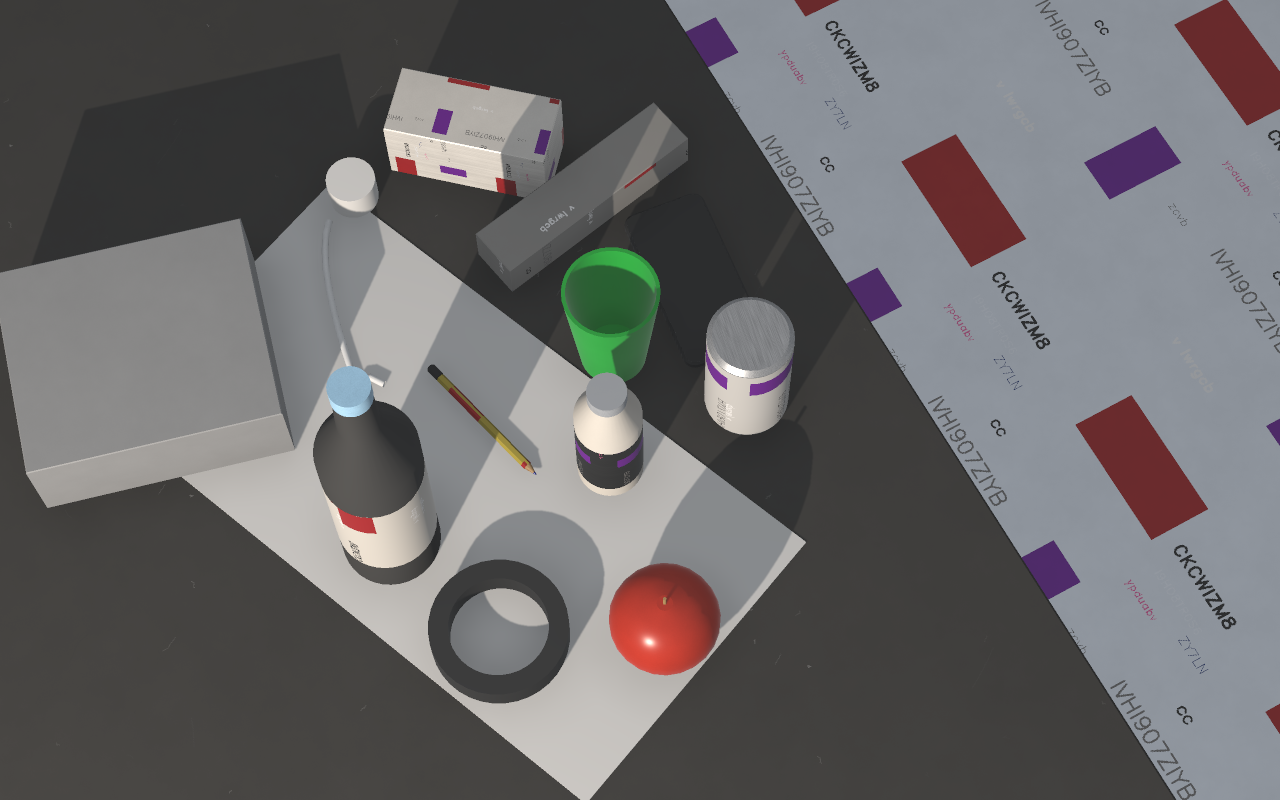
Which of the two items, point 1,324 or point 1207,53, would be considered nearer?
point 1,324

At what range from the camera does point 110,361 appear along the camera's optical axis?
2.016m

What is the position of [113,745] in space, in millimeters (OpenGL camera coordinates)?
(-394, -259, -1979)

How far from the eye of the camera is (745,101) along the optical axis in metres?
3.018

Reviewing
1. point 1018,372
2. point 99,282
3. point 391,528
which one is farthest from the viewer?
point 1018,372

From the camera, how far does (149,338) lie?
2.023 metres

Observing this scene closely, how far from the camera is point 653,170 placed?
83.80 inches

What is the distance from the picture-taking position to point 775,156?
2.990 metres

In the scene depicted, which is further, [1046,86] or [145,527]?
[1046,86]

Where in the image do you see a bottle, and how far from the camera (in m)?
[375,482], 1.842 m

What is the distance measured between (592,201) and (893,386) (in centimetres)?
28.0

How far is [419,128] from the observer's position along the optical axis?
2.096 metres

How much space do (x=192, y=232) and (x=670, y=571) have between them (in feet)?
1.518

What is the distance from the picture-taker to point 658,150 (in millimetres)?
2123

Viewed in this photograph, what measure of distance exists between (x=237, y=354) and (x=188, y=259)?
0.091 meters

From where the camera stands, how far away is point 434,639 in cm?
198.3

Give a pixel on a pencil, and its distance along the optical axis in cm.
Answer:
[480,418], 206.9 cm

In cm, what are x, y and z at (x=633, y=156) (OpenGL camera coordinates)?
(-0.5, 19.5, -212.1)

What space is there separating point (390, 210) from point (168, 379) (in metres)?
0.250
